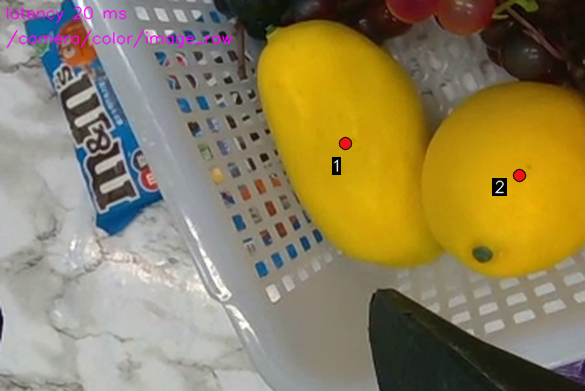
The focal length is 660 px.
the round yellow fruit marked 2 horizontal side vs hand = right
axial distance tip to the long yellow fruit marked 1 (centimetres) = 11.3
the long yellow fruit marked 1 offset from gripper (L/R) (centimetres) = 6.3 right
